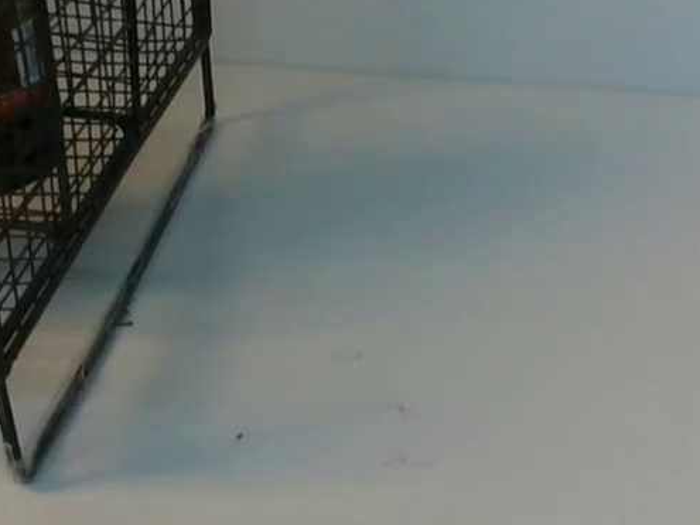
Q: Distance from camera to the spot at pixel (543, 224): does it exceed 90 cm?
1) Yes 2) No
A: 2
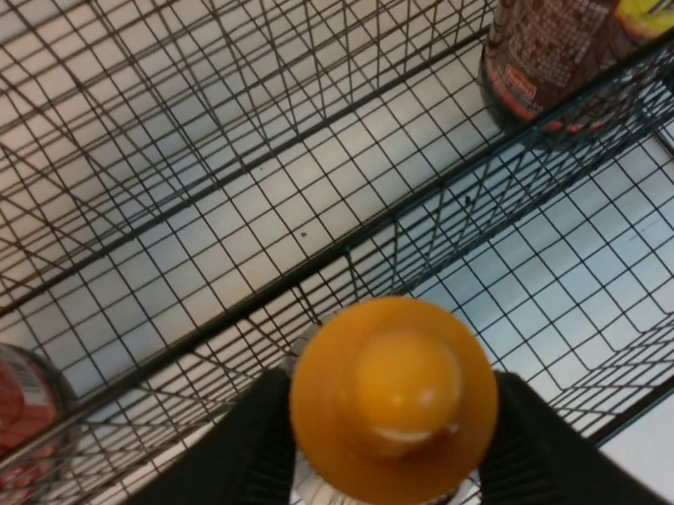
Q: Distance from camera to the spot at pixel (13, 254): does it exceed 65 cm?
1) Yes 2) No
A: 2
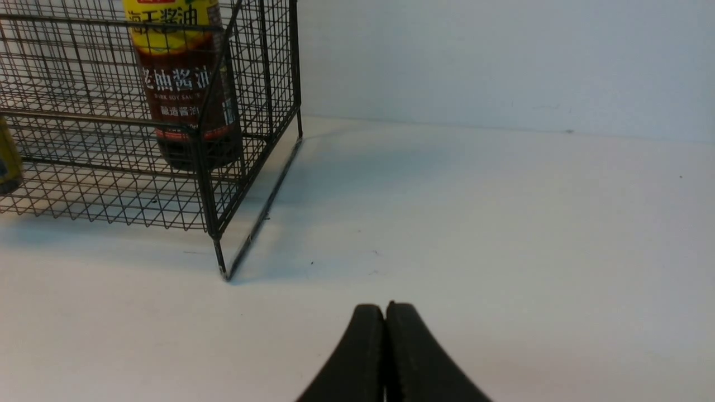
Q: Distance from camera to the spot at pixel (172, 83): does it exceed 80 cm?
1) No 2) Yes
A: 1
